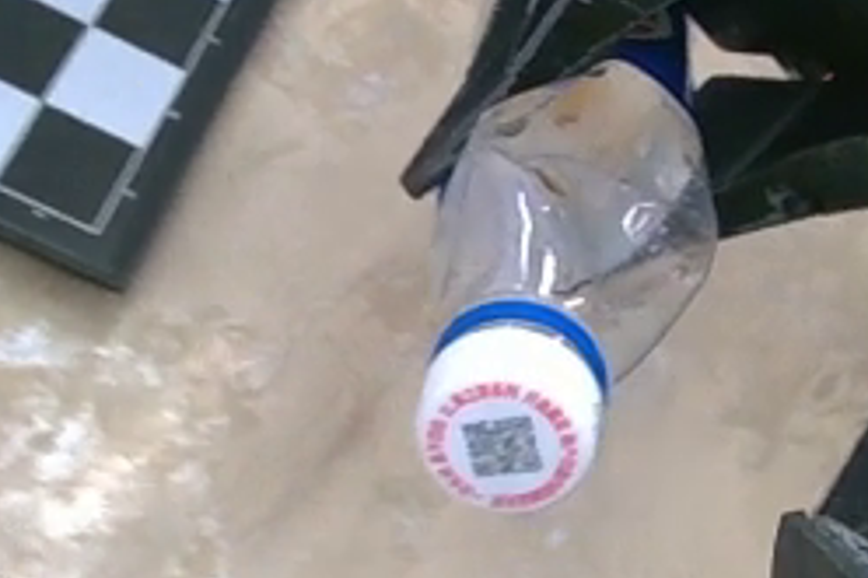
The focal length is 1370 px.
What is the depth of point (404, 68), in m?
0.525
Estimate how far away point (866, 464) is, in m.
0.508
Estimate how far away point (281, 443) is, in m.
0.442
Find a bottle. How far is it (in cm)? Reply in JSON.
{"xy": [575, 243], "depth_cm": 24.7}
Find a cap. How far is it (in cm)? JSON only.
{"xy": [519, 383], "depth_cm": 21.3}
